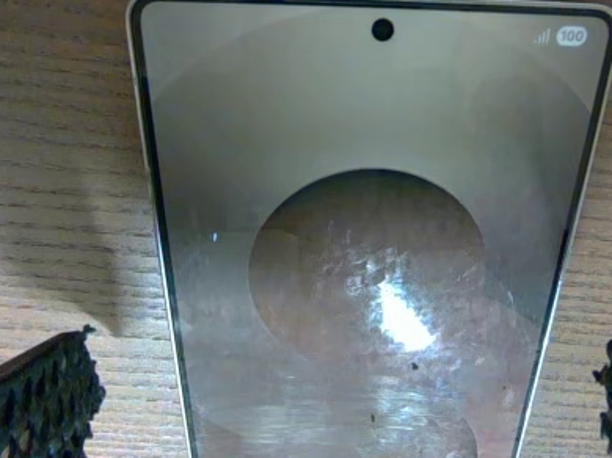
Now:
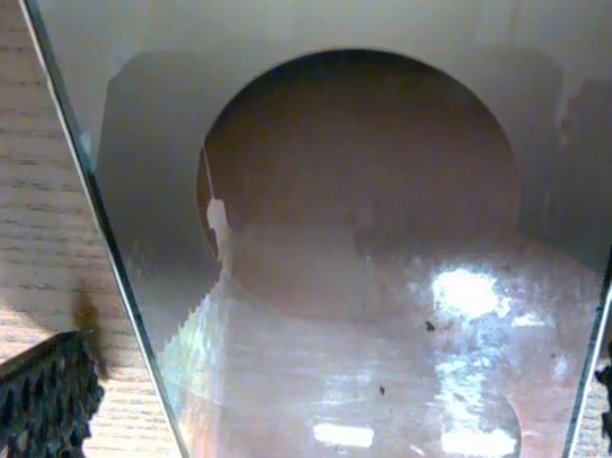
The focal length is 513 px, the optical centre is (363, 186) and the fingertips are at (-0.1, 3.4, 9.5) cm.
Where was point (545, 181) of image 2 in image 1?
[503, 259]
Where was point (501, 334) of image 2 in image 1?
[467, 371]
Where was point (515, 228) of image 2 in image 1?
[481, 291]
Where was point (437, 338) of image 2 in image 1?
[418, 374]
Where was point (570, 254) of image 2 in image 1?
[519, 312]
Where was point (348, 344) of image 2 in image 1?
[349, 381]
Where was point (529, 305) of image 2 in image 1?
[488, 349]
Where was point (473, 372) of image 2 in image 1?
[444, 402]
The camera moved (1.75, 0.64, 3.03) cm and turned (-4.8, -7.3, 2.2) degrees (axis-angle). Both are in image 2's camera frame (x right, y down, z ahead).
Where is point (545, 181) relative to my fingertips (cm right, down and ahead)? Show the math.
Match in image 1: (503, 259)
Lens distortion: small
Corrected for the turn = (503, 259) rotated by (4.8, 7.3, -2.2) degrees = (577, 211)
Shift in x = 577 − 545 = 32 px
Pixels from centre = 577 − 363 = 214 px
Depth = (focal length × move right − pixels from centre × move ahead) ÷ shift = (513 × 1.75 − 214 × 3.03) ÷ 32 = (897.75 − 648.42) ÷ 32 = 249.33 ÷ 32 = 7.8 cm
Right of the camera = (x − centre x) × depth ÷ focal length = (545 − 363) × 7.8 ÷ 513 = 2.8 cm
Down from the camera = (y − centre y) × depth ÷ focal length = (181 − 186) × 7.8 ÷ 513 = -0.1 cm
From the fingertips = (right, down, depth) − fingertips = (2.8, -0.1, 7.8) − (-0.1, 3.4, 9.5) = (2.9, -3.5, -1.7) cm
Between the fingers? no
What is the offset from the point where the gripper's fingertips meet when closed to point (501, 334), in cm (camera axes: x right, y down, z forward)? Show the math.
Match in image 1: (467, 371)
Lens distortion: small
Corrected for the turn = (467, 371) rotated by (4.8, 7.3, -2.2) degrees = (540, 324)
Shift in x = 540 − 501 = 39 px
Pixels from centre = 540 − 363 = 177 px
Depth = (focal length × move right − pixels from centre × move ahead) ÷ shift = (513 × 1.75 − 177 × 3.03) ÷ 39 = (897.75 − 536.31) ÷ 39 = 361.44 ÷ 39 = 9.3 cm
Right of the camera = (x − centre x) × depth ÷ focal length = (501 − 363) × 9.3 ÷ 513 = 2.5 cm
Down from the camera = (y − centre y) × depth ÷ focal length = (334 − 186) × 9.3 ÷ 513 = 2.7 cm
From the fingertips = (right, down, depth) − fingertips = (2.5, 2.7, 9.3) − (-0.1, 3.4, 9.5) = (2.6, -0.7, -0.2) cm
Between the fingers? maybe
